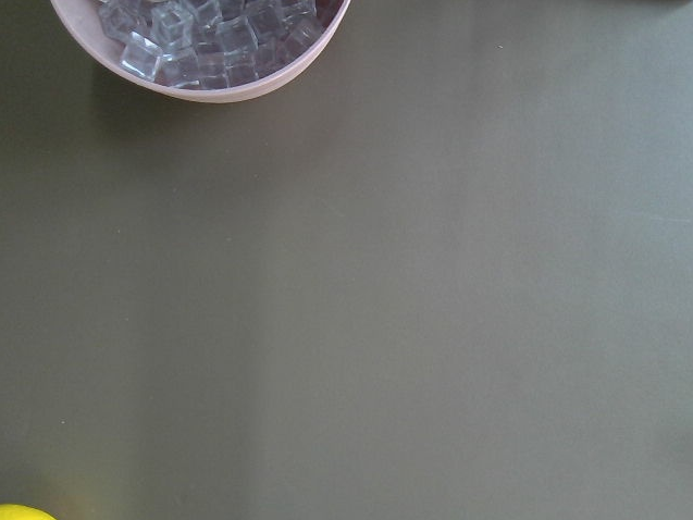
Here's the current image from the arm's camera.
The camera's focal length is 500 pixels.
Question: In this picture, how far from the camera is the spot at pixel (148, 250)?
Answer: 0.401 m.

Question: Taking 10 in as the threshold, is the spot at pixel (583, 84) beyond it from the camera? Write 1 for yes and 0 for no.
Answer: 1

